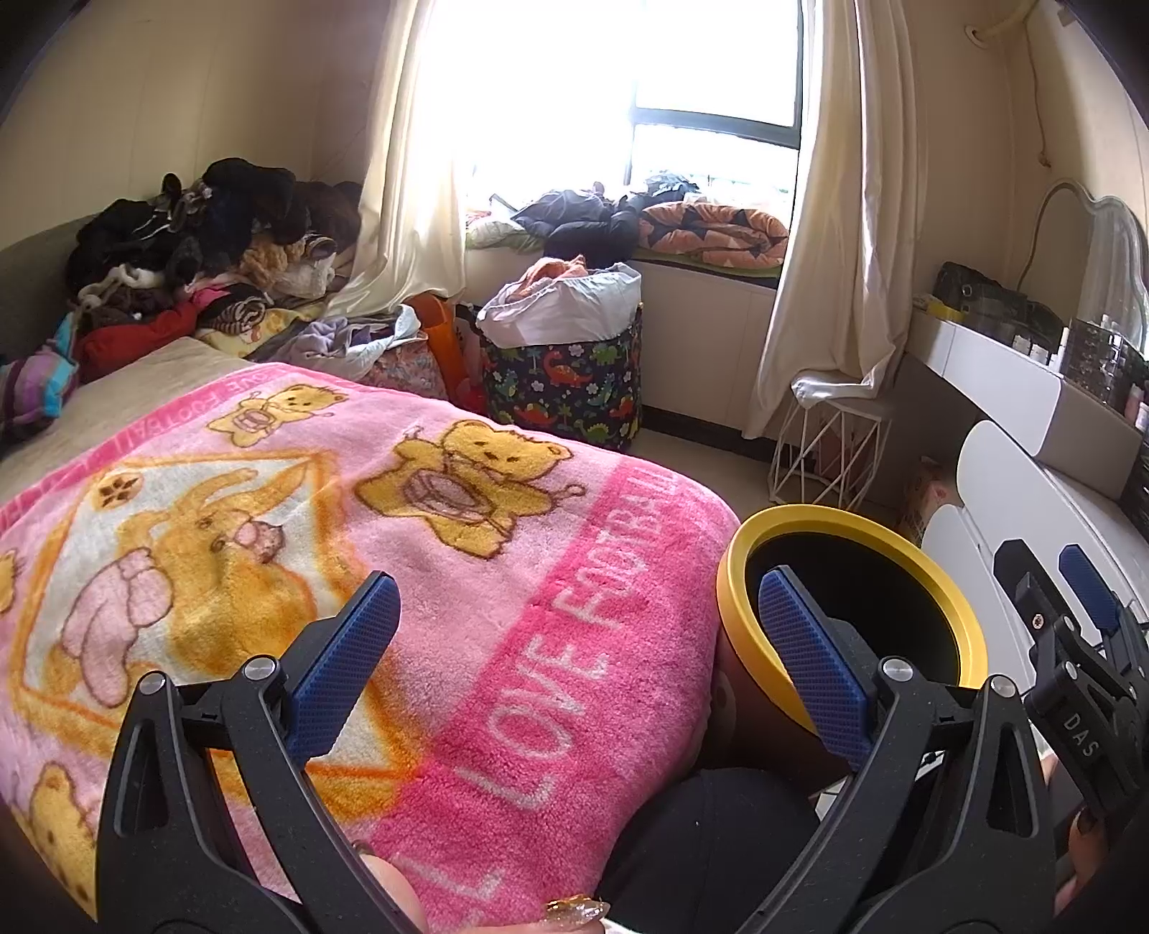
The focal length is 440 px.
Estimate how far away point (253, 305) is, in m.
1.263
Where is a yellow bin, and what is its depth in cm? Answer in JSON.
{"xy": [863, 572], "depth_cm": 38.4}
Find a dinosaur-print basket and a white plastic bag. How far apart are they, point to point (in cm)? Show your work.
Dinosaur-print basket: at (568, 390), depth ≈ 130.2 cm
White plastic bag: at (596, 306), depth ≈ 120.4 cm
Gap in the image plane ≈ 24.3 cm
Depth gap = 130.2 - 120.4 = 9.8 cm
Straight-line distance = √(gap in the image plane² + depth gap²) = √(24.3² + 9.8²) = 26.2 cm
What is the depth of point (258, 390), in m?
0.626
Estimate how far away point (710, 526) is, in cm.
43.5
